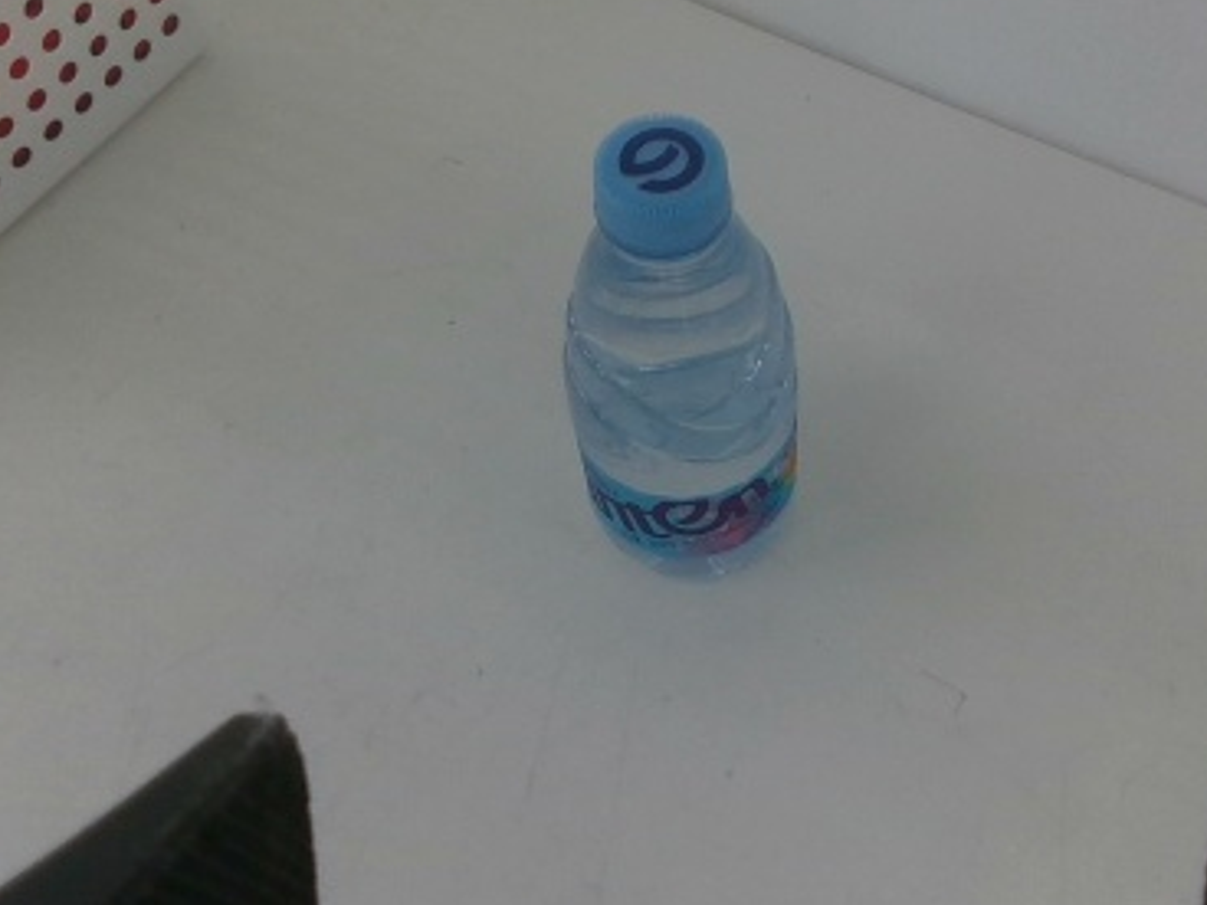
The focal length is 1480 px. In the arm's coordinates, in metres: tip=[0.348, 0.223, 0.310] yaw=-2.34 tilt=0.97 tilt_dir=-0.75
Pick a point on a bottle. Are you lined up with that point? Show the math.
Bottle: pixel (683, 332)
Spot straight below the gripper: below the image
Error right in the image: about -0.010 m
Error up in the image: about 0.184 m
Image right, in the arm's axes = (cos(yaw), sin(yaw)) = (cos(-2.34), sin(-2.34)) = (-0.696, -0.718)
Image up, in the arm's axes = (-sin(yaw), cos(yaw)) = (0.718, -0.696)
Move = error right * image right + error up * image up = -0.010 * (-0.696, -0.718) + 0.184 * (0.718, -0.696) = (0.139, -0.121) m
Target = tip + move = (0.348, 0.223) + (0.139, -0.121) = (0.487, 0.102) m
Length of the move = sqrt(0.139^2 + (-0.121)^2) = 0.184 m
Lined up (within 0.02 m)? 0.184 >= 0.02, so no
